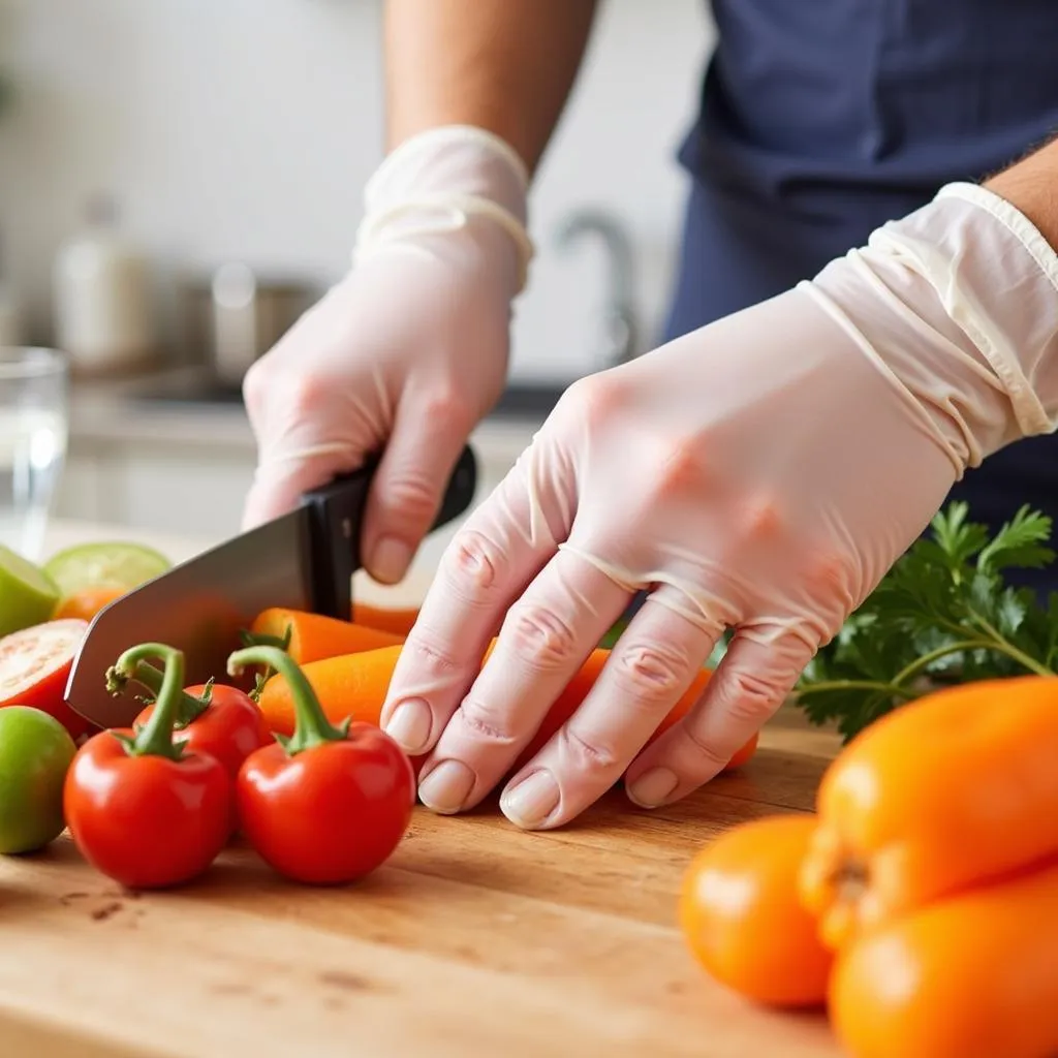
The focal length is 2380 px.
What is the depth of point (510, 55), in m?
1.019
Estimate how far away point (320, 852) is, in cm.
67.3
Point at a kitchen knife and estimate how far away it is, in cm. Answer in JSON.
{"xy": [240, 589], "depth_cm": 82.1}
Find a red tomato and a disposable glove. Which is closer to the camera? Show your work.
Red tomato: at (149, 794), depth: about 67.0 cm
Disposable glove: at (399, 342), depth: about 91.2 cm
Depths: 67.0 < 91.2
Answer: red tomato
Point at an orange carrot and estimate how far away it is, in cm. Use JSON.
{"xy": [377, 670], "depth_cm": 78.0}
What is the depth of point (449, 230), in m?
0.944
